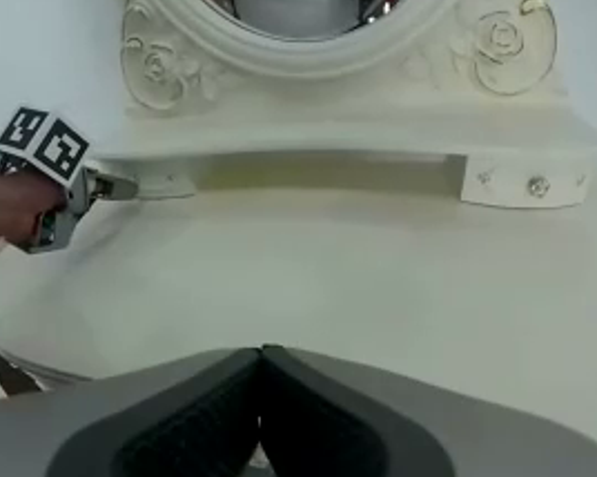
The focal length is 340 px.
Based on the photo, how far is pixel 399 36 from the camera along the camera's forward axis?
0.399 m

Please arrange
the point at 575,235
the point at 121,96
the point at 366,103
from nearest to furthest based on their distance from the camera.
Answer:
the point at 575,235
the point at 366,103
the point at 121,96

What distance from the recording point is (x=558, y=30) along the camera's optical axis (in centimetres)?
34.8

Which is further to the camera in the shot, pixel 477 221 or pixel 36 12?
pixel 36 12

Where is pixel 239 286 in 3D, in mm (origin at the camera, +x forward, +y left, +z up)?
(386, 68, -56)

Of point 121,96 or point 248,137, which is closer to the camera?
point 248,137

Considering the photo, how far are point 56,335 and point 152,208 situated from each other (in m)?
0.246

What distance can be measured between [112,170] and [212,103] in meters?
0.206

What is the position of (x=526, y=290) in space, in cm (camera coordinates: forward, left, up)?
(33.0, -24.3, -6.0)

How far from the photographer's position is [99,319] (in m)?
0.367

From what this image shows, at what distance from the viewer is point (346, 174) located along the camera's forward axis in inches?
20.40

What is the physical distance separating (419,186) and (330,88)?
195 mm

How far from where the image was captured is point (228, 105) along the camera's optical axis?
0.517m

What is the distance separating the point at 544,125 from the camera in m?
0.389

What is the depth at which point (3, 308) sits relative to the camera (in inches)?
15.06

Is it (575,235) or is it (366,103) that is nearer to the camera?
(575,235)

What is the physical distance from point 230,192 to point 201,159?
0.071 metres

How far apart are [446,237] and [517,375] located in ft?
0.591

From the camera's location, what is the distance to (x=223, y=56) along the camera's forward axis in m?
0.453

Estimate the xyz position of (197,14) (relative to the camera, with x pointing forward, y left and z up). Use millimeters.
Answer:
(413, 145, 328)

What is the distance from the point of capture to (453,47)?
402mm

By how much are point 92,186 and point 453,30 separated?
533 millimetres

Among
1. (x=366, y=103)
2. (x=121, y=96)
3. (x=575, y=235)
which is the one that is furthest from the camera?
(x=121, y=96)
